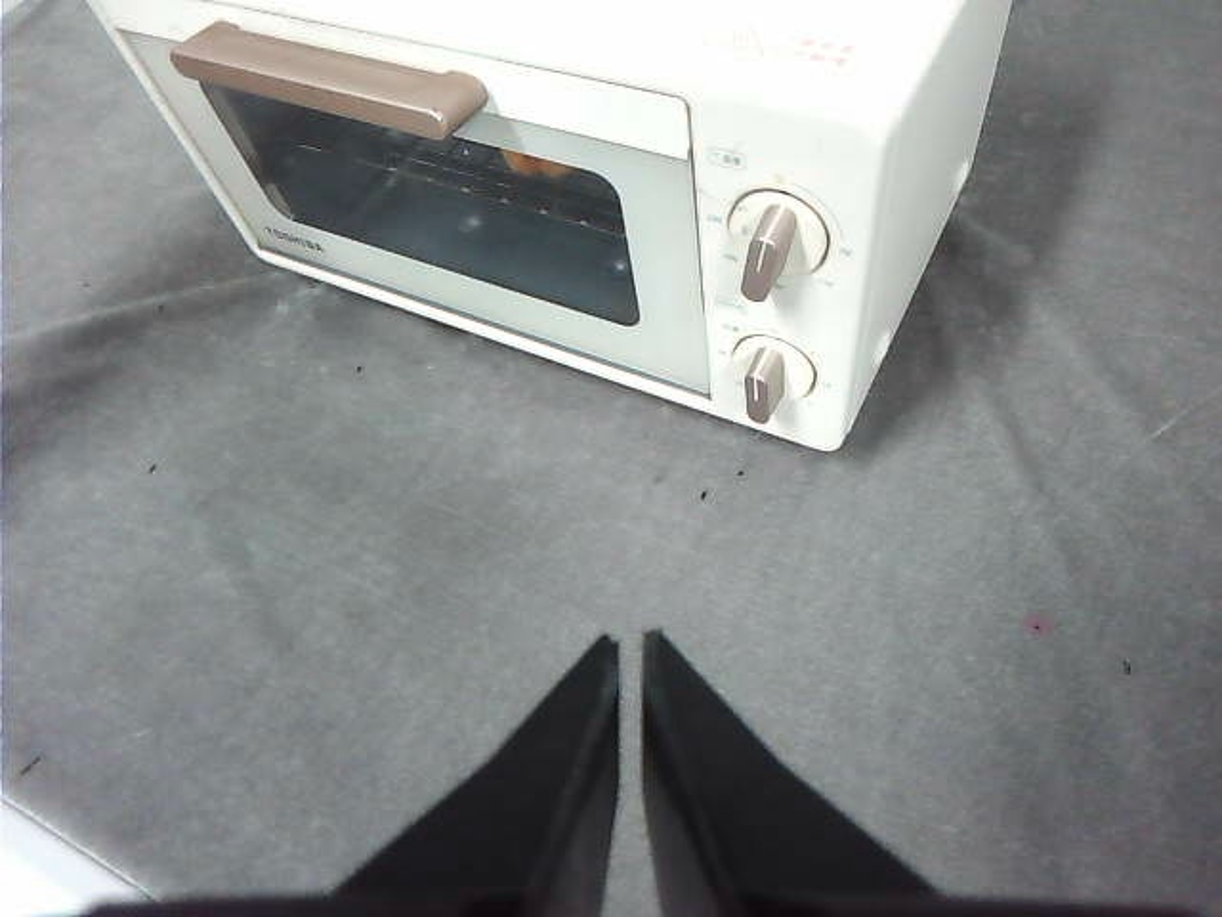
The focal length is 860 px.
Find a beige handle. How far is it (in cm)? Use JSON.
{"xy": [384, 94], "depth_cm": 31.6}
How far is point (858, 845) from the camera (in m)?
0.072
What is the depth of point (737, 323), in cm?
35.4
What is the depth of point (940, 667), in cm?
36.7
